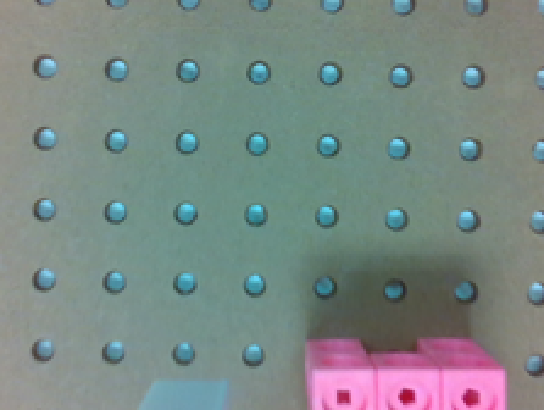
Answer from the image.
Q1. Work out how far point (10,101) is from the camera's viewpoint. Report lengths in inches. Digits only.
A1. 10.6

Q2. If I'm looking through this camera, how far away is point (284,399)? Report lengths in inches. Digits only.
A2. 10.7

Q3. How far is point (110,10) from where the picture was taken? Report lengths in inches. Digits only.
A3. 10.5

